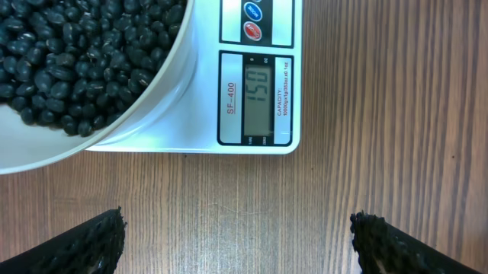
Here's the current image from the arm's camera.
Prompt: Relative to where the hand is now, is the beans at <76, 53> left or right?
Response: left

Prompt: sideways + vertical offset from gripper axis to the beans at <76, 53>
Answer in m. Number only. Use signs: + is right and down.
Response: [-0.10, -0.05]

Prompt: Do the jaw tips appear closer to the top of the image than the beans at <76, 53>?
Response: no

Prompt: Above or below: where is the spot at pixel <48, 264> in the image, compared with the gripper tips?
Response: below

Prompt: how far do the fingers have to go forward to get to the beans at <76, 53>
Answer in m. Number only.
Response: 0.08

